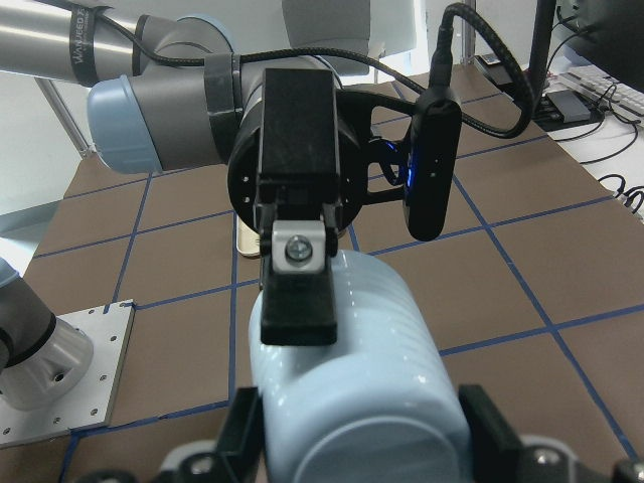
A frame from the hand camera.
Find the depth of point (x=619, y=274). [millimeters] Digits only.
716
What's the distance between point (x=400, y=321) and point (x=330, y=405)? [millimeters] Digits only.
43
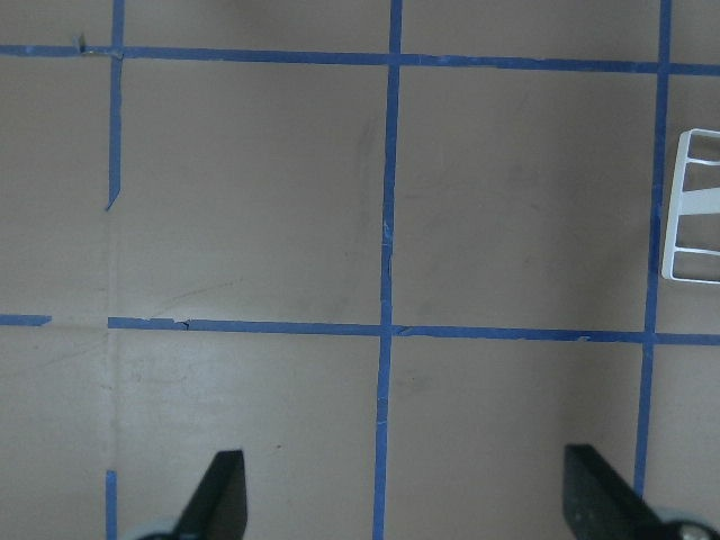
Find the depth of point (x=651, y=62). [millimeters] Digits only.
455
What's the distance between point (x=394, y=115) and point (x=131, y=118)? [millimeters] Digits only.
231
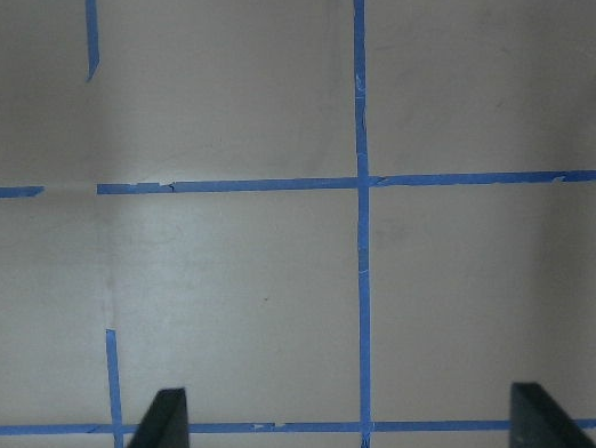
Find the depth of point (x=319, y=370). [millimeters] Digits only.
522
What's the distance between point (x=370, y=7) and point (x=397, y=93)? [millimeters] Digits only.
79
